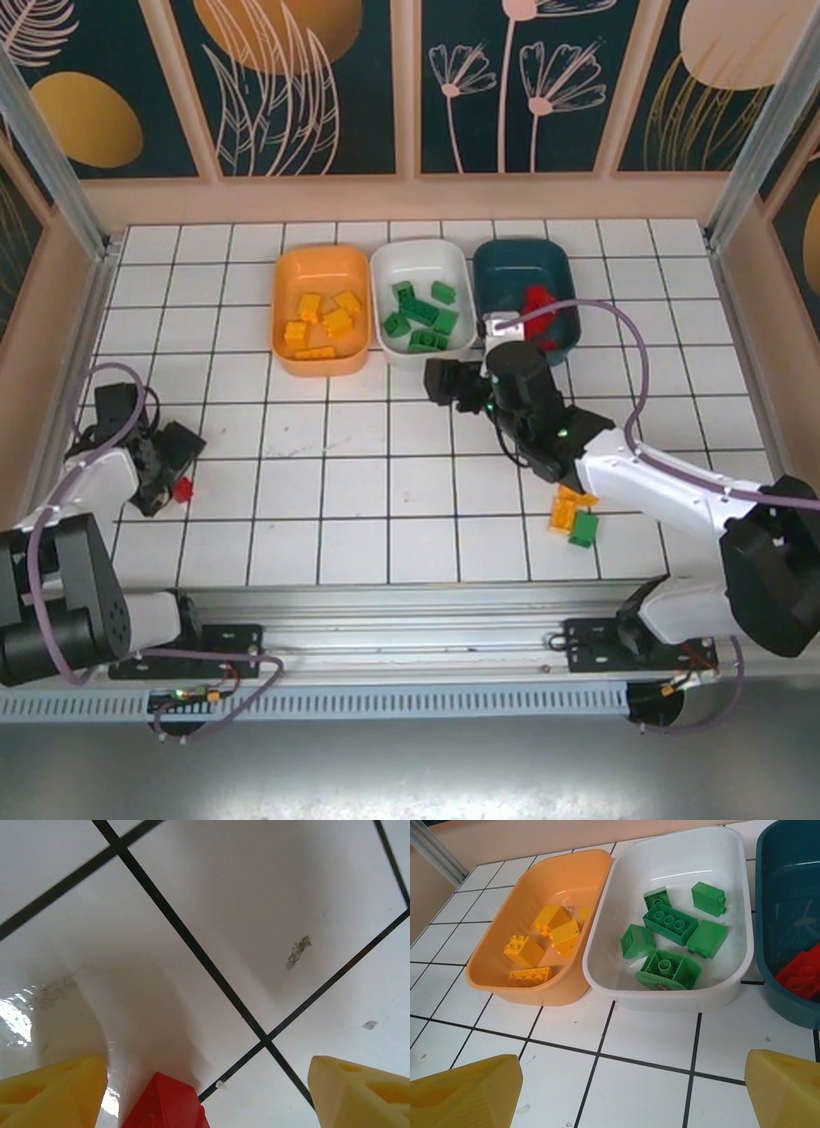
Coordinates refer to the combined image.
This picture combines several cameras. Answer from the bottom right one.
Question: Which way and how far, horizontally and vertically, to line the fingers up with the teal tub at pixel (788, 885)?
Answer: 19.4 cm to the right, 2.0 cm up

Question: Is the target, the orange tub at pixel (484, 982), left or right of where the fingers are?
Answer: left

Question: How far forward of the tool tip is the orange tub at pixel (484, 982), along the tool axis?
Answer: 22.3 cm

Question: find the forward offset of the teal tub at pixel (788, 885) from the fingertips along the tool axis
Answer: 26.5 cm

